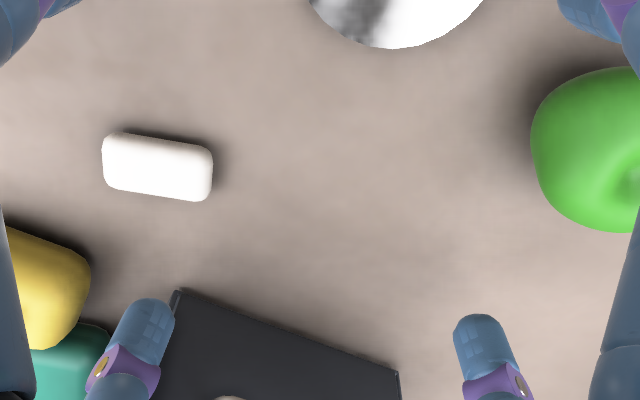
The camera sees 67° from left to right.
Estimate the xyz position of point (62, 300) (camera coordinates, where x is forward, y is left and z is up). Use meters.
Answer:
(0.217, 0.115, -0.045)

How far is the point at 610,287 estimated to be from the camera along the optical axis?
0.25 m

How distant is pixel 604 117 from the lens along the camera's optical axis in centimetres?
15.2

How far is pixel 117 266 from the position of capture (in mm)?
247

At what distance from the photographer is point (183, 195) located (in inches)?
8.08

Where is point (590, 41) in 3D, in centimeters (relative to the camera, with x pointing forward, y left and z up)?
(17.8, -9.9, 5.8)

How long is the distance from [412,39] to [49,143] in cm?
15.5

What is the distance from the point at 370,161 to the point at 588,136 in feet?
0.27

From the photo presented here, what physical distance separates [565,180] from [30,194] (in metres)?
0.22

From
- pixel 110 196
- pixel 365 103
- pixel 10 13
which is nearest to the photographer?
pixel 10 13

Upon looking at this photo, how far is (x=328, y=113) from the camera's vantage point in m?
0.20

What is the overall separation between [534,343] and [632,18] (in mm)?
223

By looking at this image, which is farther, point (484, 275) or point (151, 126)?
point (484, 275)

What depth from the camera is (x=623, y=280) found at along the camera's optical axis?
65 mm

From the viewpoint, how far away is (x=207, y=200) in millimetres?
222

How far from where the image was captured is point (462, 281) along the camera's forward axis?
0.818 ft

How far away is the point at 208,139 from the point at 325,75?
0.06 meters

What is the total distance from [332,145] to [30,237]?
5.75 inches

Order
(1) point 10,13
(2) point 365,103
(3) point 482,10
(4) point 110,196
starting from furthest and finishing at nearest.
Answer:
(4) point 110,196 → (2) point 365,103 → (3) point 482,10 → (1) point 10,13

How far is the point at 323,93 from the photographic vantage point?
0.628 ft

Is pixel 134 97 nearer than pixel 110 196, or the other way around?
pixel 134 97

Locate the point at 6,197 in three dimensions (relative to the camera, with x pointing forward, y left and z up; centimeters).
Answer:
(22.3, 14.4, 0.1)

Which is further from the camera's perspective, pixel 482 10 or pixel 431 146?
pixel 431 146
